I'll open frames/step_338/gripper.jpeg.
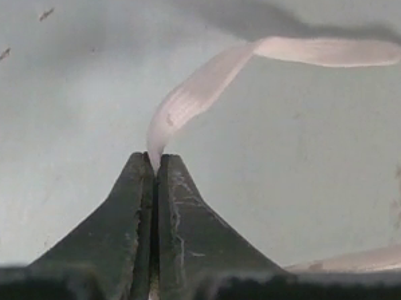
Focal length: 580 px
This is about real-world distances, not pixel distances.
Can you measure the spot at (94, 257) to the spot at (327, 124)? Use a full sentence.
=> Between the spot at (94, 257) and the spot at (327, 124), the distance is 0.133 metres.
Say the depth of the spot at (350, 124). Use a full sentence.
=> The depth of the spot at (350, 124) is 0.204 metres.
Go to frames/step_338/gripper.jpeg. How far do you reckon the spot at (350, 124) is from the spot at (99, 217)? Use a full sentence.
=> The Euclidean distance from the spot at (350, 124) to the spot at (99, 217) measures 0.127 metres.
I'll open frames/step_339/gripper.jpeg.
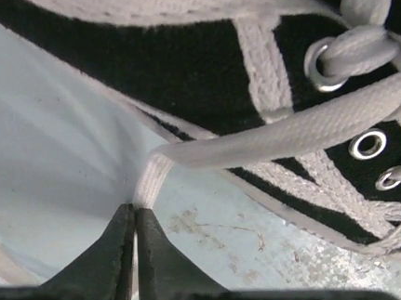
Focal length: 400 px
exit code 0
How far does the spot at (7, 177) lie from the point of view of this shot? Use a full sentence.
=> Along the camera's viewing axis, the spot at (7, 177) is 0.132 metres out.
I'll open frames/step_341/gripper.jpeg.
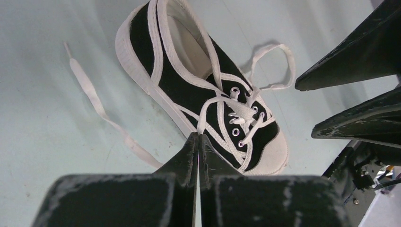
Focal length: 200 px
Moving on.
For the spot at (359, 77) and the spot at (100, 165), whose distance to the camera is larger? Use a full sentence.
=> As for the spot at (359, 77) and the spot at (100, 165), the farther away is the spot at (100, 165).
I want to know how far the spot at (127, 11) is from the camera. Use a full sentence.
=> From the look of it, the spot at (127, 11) is 0.219 metres from the camera.
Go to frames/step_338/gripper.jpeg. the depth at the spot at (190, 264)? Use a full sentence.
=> Relative to the camera, the spot at (190, 264) sits at a depth of 0.081 metres.
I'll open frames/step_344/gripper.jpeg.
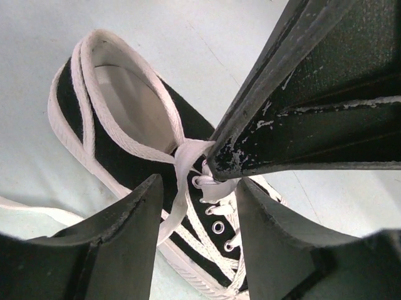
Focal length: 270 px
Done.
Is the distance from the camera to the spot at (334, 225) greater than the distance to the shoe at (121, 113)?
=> Yep
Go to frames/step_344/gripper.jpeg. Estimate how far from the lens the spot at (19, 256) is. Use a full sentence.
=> Along the camera's viewing axis, the spot at (19, 256) is 0.039 metres out.
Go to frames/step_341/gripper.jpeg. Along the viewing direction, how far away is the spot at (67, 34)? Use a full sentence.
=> The distance between the lens and the spot at (67, 34) is 0.190 metres.
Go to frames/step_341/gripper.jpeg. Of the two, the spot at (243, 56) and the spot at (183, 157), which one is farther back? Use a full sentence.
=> Of the pair the spot at (243, 56) and the spot at (183, 157), the one farther out is the spot at (243, 56).
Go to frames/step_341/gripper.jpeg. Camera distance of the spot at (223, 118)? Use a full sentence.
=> The range from the camera to the spot at (223, 118) is 0.195 metres.
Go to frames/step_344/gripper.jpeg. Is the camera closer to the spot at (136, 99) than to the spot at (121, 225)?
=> Nope
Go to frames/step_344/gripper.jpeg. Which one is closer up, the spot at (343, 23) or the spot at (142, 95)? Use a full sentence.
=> Of the spot at (142, 95) and the spot at (343, 23), the one nearer the lens is the spot at (343, 23).
